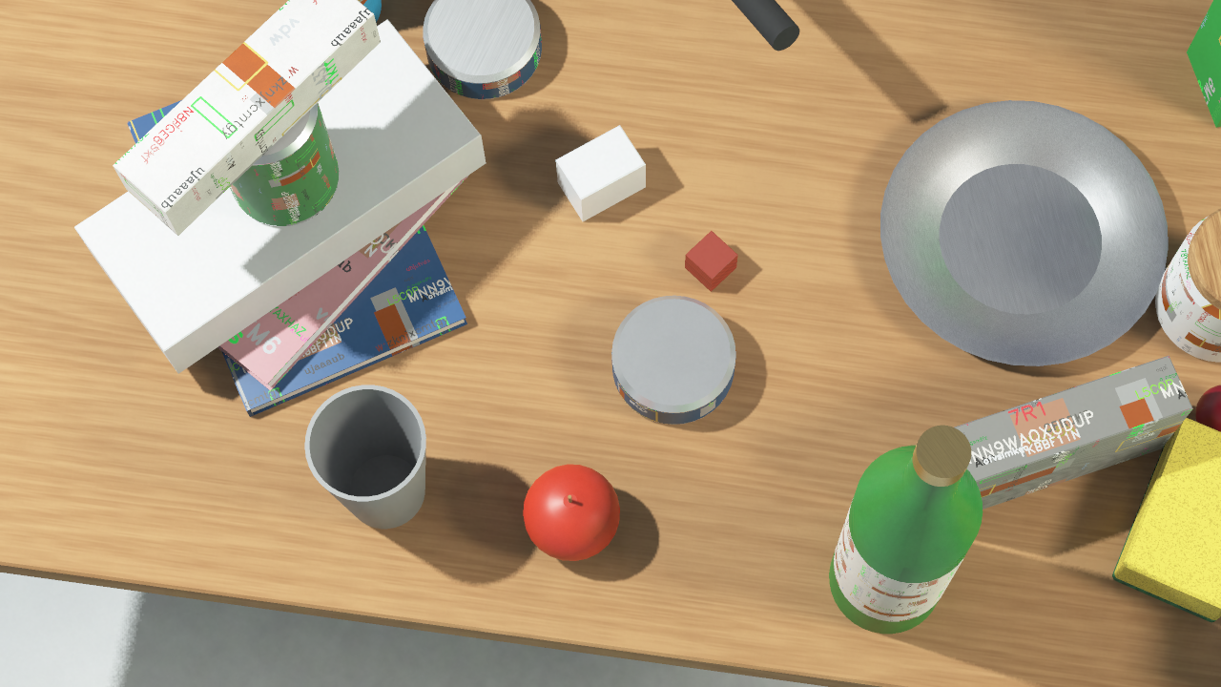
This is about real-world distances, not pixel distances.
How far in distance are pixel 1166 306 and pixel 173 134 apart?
0.68 metres

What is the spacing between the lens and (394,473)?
4.853ft

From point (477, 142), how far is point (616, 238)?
126mm

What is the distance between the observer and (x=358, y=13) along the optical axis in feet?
4.42

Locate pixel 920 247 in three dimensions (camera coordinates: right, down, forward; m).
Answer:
(0.218, -0.068, 1.522)

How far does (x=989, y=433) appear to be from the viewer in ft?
4.56

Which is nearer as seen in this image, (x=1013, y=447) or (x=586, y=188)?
(x=1013, y=447)

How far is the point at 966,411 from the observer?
1.49 m

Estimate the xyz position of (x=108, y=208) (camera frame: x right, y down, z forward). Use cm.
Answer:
(-34.2, -9.2, 146.8)

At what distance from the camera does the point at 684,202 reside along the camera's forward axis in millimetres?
1547

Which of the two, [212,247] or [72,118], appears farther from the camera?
[72,118]

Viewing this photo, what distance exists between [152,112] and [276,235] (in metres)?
0.17

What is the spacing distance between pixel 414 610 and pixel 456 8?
43.7 centimetres

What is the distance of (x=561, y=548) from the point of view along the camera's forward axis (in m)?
1.42

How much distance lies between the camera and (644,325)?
4.853 feet

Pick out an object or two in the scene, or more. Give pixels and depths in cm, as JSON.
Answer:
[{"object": "bottle", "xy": [906, 532], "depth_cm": 124.4}, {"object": "plate", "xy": [1024, 233], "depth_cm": 153.1}]

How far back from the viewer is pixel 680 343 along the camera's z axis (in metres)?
1.47
